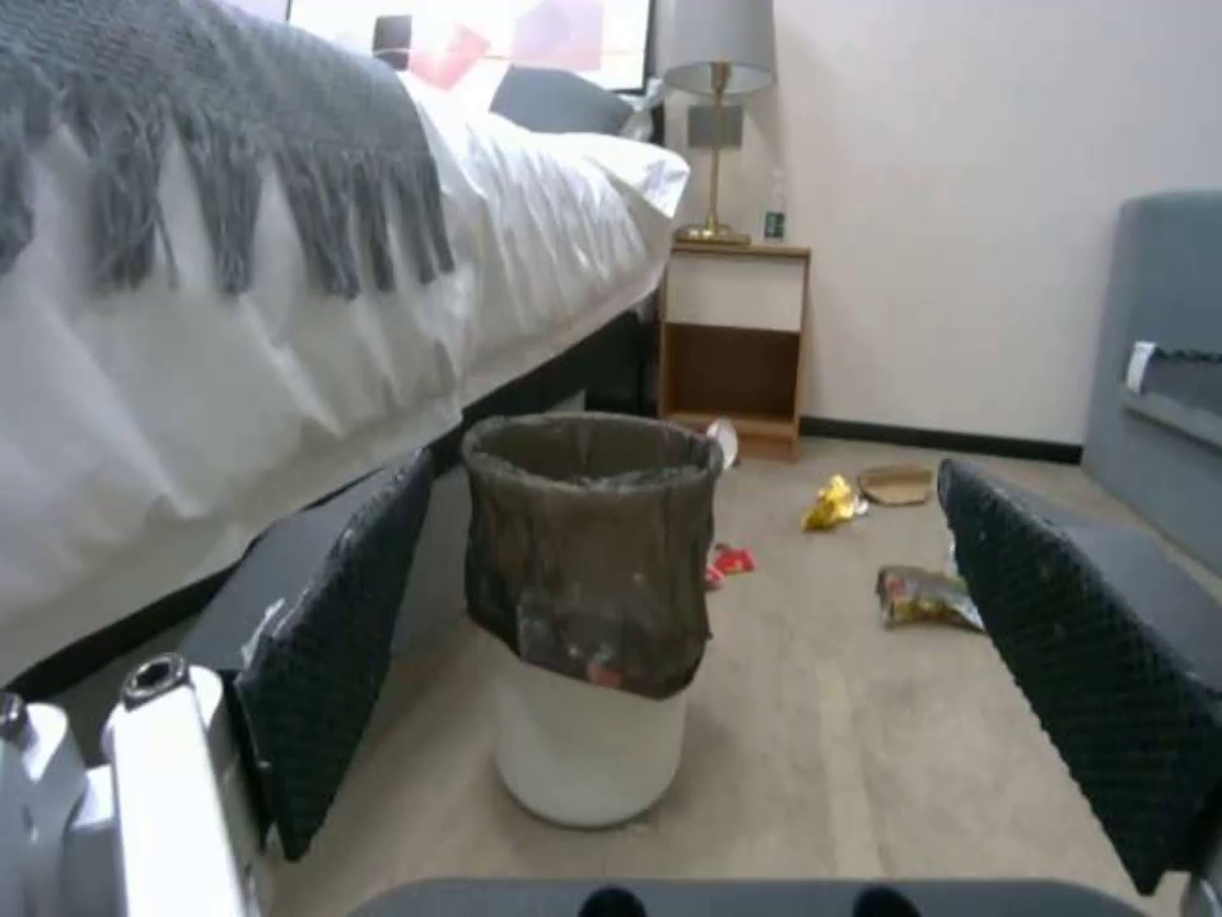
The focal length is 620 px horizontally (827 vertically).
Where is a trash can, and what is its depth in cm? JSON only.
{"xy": [592, 504], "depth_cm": 47.7}
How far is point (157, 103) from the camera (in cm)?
36.0
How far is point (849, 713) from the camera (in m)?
0.728
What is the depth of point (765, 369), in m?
1.755
